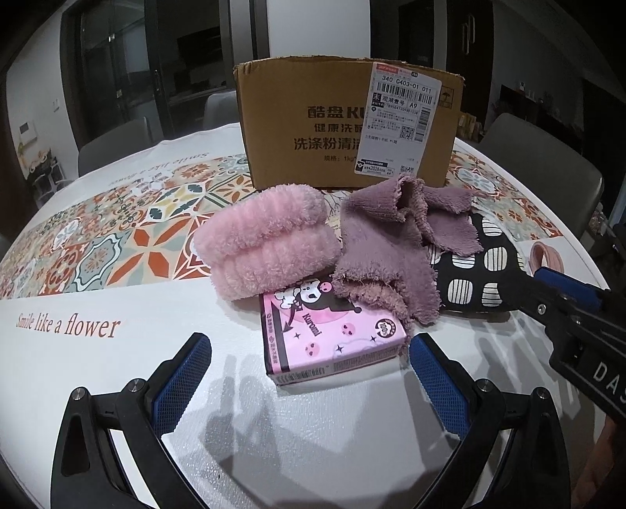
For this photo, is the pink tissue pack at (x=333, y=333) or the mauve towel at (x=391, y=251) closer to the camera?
Of the mauve towel at (x=391, y=251) and the pink tissue pack at (x=333, y=333), the one nearer the lens is the pink tissue pack.

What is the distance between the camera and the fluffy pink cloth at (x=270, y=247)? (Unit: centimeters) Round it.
The z-distance from the camera to the fluffy pink cloth at (x=270, y=247) is 12 cm.

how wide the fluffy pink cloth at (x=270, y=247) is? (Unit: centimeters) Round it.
A grasp on the fluffy pink cloth at (x=270, y=247) requires a jaw opening of about 5 cm.

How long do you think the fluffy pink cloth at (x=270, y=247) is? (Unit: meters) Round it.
Taking its longest dimension, the fluffy pink cloth at (x=270, y=247) measures about 0.08 m.

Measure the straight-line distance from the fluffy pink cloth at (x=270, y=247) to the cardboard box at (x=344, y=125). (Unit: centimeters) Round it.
From the fluffy pink cloth at (x=270, y=247) to the cardboard box at (x=344, y=125) it is 16 cm.

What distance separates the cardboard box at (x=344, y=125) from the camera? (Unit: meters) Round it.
Seen from the camera, the cardboard box at (x=344, y=125) lies at a depth of 0.20 m.

